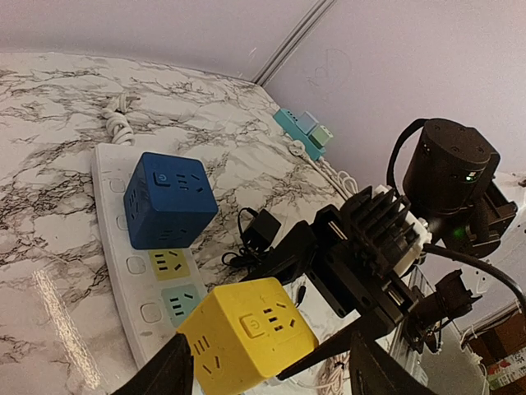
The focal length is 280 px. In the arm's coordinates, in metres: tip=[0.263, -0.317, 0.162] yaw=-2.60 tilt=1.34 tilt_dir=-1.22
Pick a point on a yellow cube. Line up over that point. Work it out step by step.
Yellow cube: at (247, 332)
Going straight down, the gripper lands at: (153, 386)
Gap right in the image ≈ 0.014 m
Gap up in the image ≈ 0.022 m
Image right, in the arm's axes = (cos(yaw), sin(yaw)) = (cos(-2.60), sin(-2.60)) = (-0.857, -0.516)
Image up, in the arm's axes = (-sin(yaw), cos(yaw)) = (0.516, -0.857)
Move = gap right × image right + gap up × image up = 0.014 × (-0.857, -0.516) + 0.022 × (0.516, -0.857) = (-0.001, -0.026) m
Goal = tip + move = (0.263, -0.317) + (-0.001, -0.026) = (0.262, -0.343) m
Distance to move = √((-0.001)² + (-0.026)²) = 0.026 m
Lined up already (within 0.02 m)? 0.026 ≥ 0.02, so no
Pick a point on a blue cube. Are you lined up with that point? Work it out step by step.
Blue cube: at (170, 205)
Going straight down, the gripper lands at: (153, 386)
Gap right in the image ≈ -0.041 m, ignoring height (the point only appears right of the landing spot because of the viewpoint)
Gap up in the image ≈ 0.111 m
Image right, in the arm's axes = (cos(yaw), sin(yaw)) = (cos(-2.60), sin(-2.60)) = (-0.857, -0.516)
Image up, in the arm's axes = (-sin(yaw), cos(yaw)) = (0.516, -0.857)
Move = gap right × image right + gap up × image up = -0.041 × (-0.857, -0.516) + 0.111 × (0.516, -0.857) = (0.092, -0.074) m
Goal = tip + move = (0.263, -0.317) + (0.092, -0.074) = (0.355, -0.391) m
Distance to move = √(0.092² + (-0.074)²) = 0.118 m
Lined up (within 0.02 m)? 0.118 ≥ 0.02, so no
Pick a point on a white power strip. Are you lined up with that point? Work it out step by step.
White power strip: at (150, 280)
Going straight down, the gripper lands at: (153, 386)
Gap right in the image ≈ -0.028 m
Gap up in the image ≈ 0.080 m
Image right, in the arm's axes = (cos(yaw), sin(yaw)) = (cos(-2.60), sin(-2.60)) = (-0.857, -0.516)
Image up, in the arm's axes = (-sin(yaw), cos(yaw)) = (0.516, -0.857)
Move = gap right × image right + gap up × image up = -0.028 × (-0.857, -0.516) + 0.080 × (0.516, -0.857) = (0.065, -0.054) m
Goal = tip + move = (0.263, -0.317) + (0.065, -0.054) = (0.328, -0.371) m
Distance to move = √(0.065² + (-0.054)²) = 0.085 m
Lined up (within 0.02 m)? 0.085 ≥ 0.02, so no
